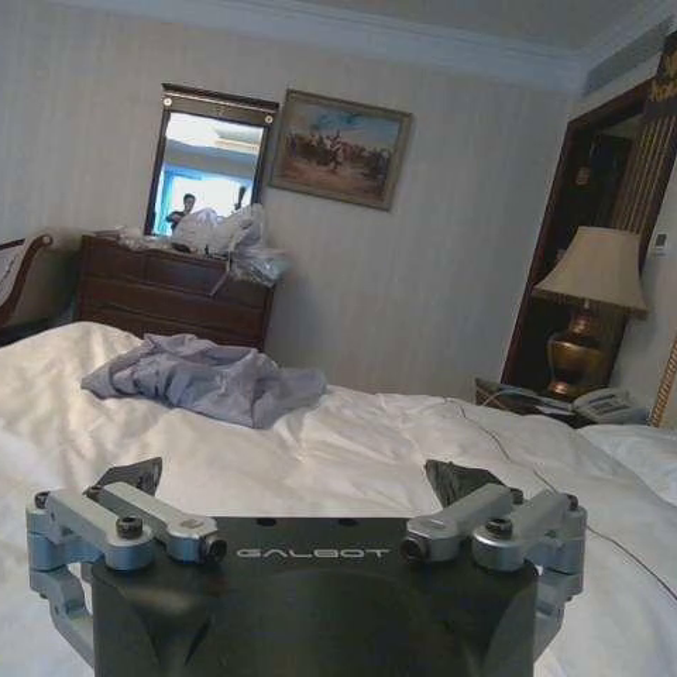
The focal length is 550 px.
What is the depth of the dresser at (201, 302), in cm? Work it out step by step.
True size ≈ 112.0 cm
Opposite edges: (81, 277), (268, 316)
Size in the image = √((268 - 81)² + (316 - 277)²) = 191 px
Depth = focal length · true size / size in the image = 550 · 112.0 / 191 = 322.5 cm
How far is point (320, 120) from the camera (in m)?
3.505
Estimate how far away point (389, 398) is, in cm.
174.0
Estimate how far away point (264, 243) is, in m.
3.293
